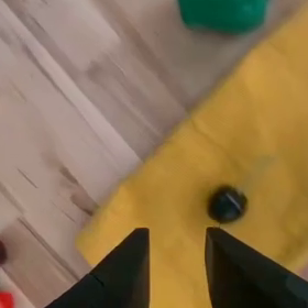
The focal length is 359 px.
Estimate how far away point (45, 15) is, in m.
0.246
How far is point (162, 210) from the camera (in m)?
0.236
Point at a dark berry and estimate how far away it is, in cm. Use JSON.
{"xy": [227, 206], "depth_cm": 21.9}
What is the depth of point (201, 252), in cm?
23.9
